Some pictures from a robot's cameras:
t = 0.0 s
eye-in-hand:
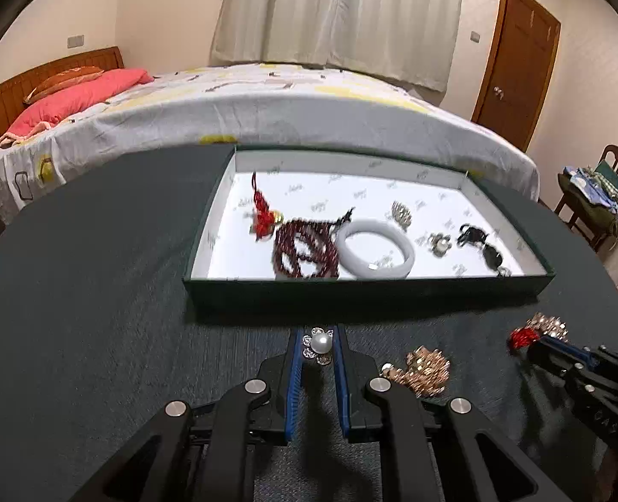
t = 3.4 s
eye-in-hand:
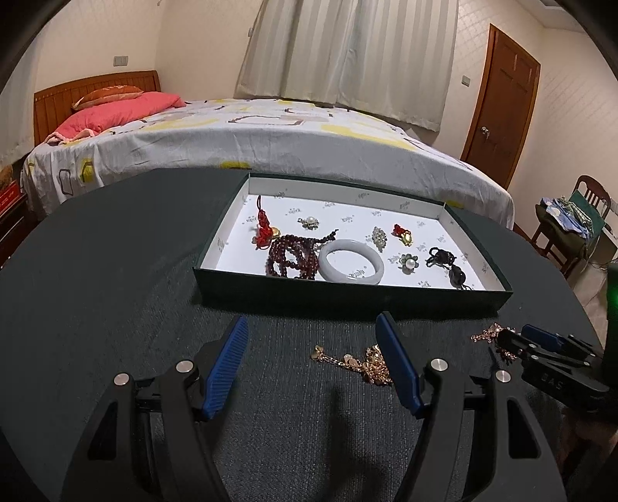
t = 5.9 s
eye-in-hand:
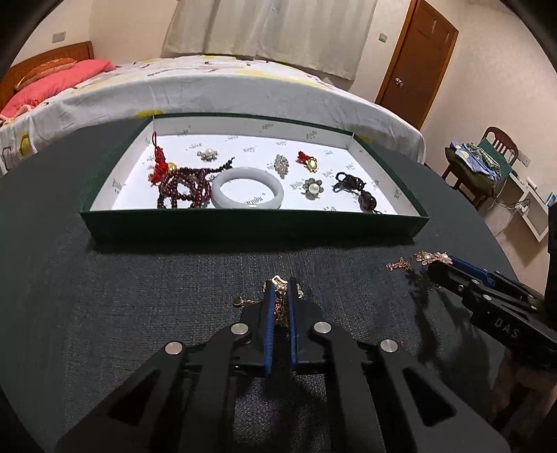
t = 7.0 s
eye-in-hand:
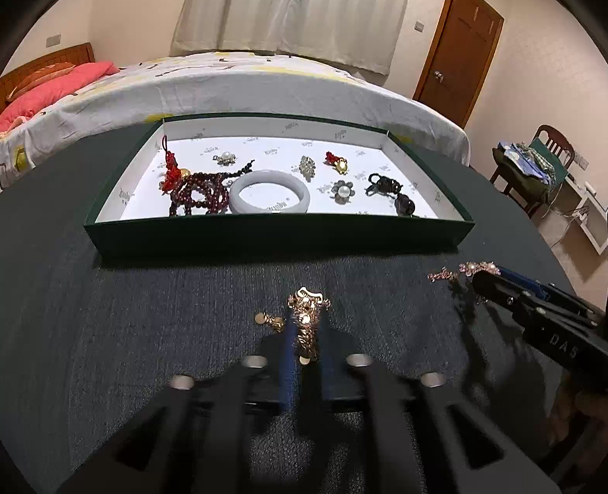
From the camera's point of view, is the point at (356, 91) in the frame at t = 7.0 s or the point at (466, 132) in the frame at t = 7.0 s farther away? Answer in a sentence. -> Of the point at (466, 132) in the frame at t = 7.0 s and the point at (356, 91) in the frame at t = 7.0 s, the one sitting further away is the point at (466, 132) in the frame at t = 7.0 s.
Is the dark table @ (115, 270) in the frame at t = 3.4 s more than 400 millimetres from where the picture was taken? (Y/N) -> N
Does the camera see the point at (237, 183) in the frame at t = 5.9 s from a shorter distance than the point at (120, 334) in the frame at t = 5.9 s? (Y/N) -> N
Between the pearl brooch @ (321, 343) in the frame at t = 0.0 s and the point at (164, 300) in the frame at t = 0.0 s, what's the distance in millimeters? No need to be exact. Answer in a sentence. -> As the crow flies, the pearl brooch @ (321, 343) in the frame at t = 0.0 s to the point at (164, 300) in the frame at t = 0.0 s is 120 millimetres.
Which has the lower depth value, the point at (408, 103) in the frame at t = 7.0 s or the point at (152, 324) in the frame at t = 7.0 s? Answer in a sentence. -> Comparing the point at (408, 103) in the frame at t = 7.0 s and the point at (152, 324) in the frame at t = 7.0 s, the smaller distance from the camera belongs to the point at (152, 324) in the frame at t = 7.0 s.
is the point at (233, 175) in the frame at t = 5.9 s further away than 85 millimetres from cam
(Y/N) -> Y
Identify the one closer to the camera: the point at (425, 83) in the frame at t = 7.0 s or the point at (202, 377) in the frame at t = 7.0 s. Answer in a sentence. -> Comparing how far the point at (425, 83) in the frame at t = 7.0 s and the point at (202, 377) in the frame at t = 7.0 s are from the camera, the nearer is the point at (202, 377) in the frame at t = 7.0 s.
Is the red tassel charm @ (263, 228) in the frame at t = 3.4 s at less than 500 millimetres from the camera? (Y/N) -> Y
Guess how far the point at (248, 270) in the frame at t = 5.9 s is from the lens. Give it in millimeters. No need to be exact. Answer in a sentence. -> The point at (248, 270) in the frame at t = 5.9 s sits 148 millimetres from the camera.
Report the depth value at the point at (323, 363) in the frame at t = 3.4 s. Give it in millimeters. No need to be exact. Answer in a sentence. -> Measured from the camera, the point at (323, 363) in the frame at t = 3.4 s is 160 millimetres away.
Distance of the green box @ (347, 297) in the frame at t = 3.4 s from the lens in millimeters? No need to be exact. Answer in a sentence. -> The picture puts the green box @ (347, 297) in the frame at t = 3.4 s at a depth of 182 millimetres.
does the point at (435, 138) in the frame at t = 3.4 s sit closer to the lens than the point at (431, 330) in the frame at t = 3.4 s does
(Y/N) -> N
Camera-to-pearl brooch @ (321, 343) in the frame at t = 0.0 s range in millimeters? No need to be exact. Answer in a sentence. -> Judging by eye, the pearl brooch @ (321, 343) in the frame at t = 0.0 s is 124 millimetres from the camera.
